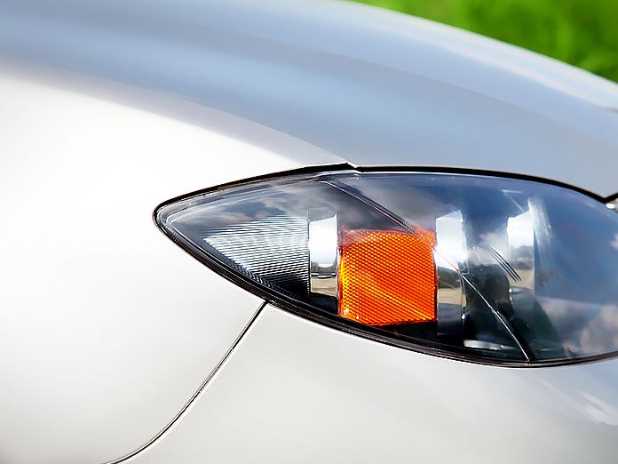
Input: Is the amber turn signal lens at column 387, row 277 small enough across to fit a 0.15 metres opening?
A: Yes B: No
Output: A
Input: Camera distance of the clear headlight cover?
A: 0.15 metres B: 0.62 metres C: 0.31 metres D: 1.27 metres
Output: D
